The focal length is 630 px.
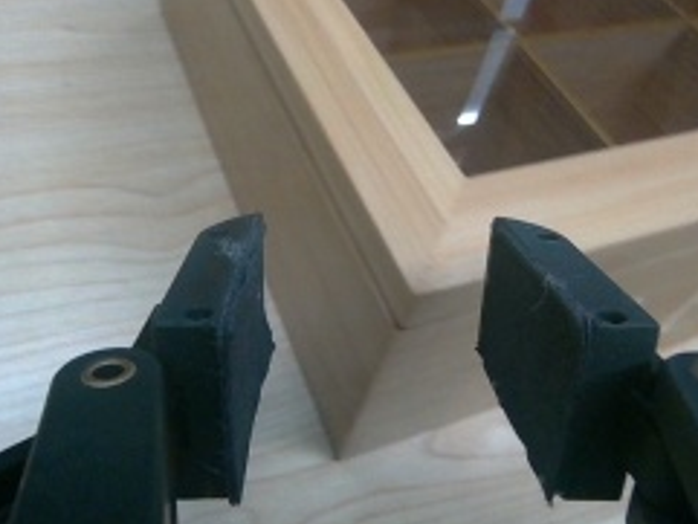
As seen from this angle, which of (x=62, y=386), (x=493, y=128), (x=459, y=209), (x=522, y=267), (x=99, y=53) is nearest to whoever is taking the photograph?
(x=62, y=386)

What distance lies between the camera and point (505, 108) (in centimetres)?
20.2

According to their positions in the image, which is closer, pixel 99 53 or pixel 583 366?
pixel 583 366

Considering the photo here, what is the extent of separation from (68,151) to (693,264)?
209mm

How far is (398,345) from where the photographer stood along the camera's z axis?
0.126 meters

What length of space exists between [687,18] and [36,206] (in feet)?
0.760

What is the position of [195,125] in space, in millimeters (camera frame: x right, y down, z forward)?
(-62, -55, 250)

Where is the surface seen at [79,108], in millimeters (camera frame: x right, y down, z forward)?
(-109, -62, 245)

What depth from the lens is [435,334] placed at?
0.129 metres

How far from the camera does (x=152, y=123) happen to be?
247 mm

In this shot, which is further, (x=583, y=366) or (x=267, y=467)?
(x=267, y=467)

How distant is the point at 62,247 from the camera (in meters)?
0.206

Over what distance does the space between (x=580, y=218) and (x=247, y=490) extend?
111 mm

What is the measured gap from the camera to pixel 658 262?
0.151m

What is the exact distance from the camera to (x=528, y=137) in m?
0.196

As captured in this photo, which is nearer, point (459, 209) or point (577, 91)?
point (459, 209)

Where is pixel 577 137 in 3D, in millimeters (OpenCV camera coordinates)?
(64, -35, 180)

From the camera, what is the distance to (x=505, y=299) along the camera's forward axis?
3.75 inches

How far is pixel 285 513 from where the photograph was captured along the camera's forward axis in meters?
0.169

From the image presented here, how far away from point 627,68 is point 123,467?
21.5cm

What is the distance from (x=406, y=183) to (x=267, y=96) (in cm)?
5.7

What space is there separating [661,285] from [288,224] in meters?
0.099

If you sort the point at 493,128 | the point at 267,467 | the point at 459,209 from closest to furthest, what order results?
the point at 459,209, the point at 267,467, the point at 493,128
